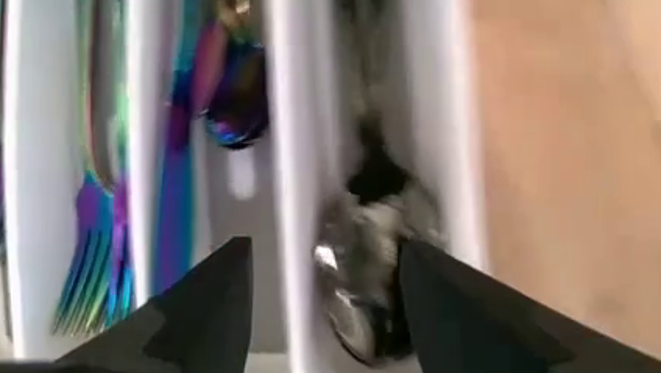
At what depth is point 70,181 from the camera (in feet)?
0.719

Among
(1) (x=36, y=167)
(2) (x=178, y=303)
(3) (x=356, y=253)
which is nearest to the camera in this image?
(2) (x=178, y=303)

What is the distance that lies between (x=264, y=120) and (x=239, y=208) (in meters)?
0.041

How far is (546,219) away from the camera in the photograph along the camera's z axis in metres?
0.196

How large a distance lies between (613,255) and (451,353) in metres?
0.135

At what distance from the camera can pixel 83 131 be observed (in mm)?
221

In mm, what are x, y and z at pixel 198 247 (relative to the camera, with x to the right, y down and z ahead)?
(-56, 26, 210)

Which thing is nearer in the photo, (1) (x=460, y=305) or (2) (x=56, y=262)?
(1) (x=460, y=305)

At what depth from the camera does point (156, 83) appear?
193mm

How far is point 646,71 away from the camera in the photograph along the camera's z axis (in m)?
0.188

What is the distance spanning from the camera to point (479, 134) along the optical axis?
19.9cm

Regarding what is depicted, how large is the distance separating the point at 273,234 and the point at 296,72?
0.070m

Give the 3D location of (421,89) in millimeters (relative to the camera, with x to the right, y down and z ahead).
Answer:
(33, -36, 190)

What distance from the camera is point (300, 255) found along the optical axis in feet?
0.562

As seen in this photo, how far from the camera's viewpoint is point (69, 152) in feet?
0.717

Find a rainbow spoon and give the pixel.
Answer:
(231, 92)

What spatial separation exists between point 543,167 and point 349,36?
0.287ft

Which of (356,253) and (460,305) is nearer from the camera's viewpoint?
(460,305)
